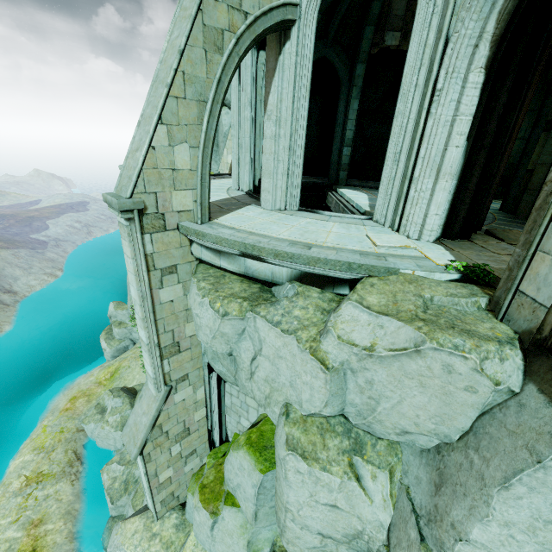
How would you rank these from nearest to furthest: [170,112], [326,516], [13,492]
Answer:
1. [326,516]
2. [170,112]
3. [13,492]

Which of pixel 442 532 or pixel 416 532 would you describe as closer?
pixel 442 532

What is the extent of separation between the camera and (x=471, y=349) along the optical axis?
9.14 feet

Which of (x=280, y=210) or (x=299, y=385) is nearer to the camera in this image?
(x=299, y=385)

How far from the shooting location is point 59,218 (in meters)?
48.7

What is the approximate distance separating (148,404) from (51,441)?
14442 mm

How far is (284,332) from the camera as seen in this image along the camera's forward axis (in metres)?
4.21

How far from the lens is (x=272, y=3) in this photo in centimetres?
573

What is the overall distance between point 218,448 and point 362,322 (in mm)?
8244

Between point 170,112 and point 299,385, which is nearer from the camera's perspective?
point 299,385

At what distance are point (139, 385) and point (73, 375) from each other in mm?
7428

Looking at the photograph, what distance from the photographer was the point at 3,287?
97.7 ft

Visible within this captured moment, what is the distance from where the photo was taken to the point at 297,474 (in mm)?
3848

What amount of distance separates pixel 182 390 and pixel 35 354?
27199mm

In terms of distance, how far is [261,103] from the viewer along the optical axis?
32.9 feet

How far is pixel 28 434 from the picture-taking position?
676 inches

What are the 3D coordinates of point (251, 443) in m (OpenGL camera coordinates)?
(-0.56, -3.82, -6.29)

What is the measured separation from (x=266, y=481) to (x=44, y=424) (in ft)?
61.3

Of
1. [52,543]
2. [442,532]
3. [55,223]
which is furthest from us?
[55,223]

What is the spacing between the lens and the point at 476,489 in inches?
106

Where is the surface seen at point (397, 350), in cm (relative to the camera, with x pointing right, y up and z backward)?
(140, -86, -320)

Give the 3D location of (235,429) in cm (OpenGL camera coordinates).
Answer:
(-135, -508, -911)

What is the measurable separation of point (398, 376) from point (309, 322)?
149 cm
